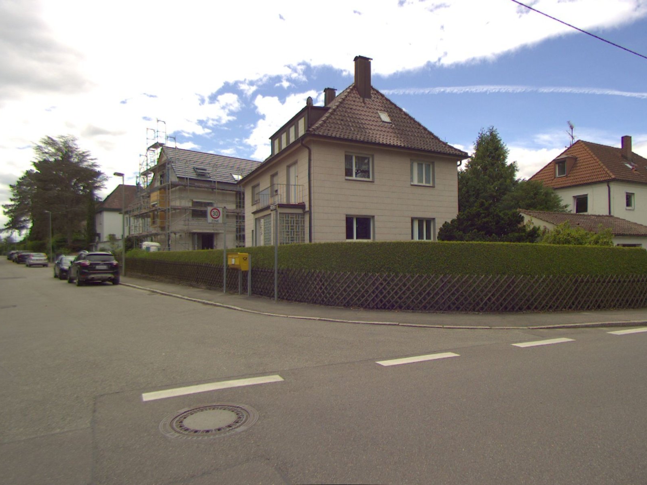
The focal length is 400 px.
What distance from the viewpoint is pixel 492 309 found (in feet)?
33.3

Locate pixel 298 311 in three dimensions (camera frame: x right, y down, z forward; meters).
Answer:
(-0.64, 1.71, 10.25)

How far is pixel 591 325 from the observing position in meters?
8.60

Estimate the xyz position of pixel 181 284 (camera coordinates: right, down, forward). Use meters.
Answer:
(-6.34, 1.83, 18.16)

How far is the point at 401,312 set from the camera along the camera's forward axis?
9.94m

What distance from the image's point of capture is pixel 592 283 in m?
10.7

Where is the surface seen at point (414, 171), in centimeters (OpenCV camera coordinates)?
(470, -350, 2032)

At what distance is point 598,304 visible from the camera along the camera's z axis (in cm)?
1129

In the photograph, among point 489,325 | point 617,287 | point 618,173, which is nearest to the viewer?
point 489,325

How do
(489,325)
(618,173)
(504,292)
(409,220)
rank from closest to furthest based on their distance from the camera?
1. (489,325)
2. (504,292)
3. (409,220)
4. (618,173)

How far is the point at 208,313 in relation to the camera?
10.8 m

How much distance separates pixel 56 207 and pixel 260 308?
196 ft

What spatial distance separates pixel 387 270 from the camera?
35.6 ft

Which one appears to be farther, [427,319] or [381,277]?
[381,277]

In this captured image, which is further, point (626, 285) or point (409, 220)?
point (409, 220)

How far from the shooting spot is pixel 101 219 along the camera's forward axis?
58.7m

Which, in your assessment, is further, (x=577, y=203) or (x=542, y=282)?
(x=577, y=203)

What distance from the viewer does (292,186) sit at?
20006mm

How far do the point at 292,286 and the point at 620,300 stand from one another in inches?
376

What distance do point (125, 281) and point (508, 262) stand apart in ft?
60.4

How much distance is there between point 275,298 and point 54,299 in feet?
25.9

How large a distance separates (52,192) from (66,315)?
5712 cm

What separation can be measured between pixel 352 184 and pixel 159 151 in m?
28.0
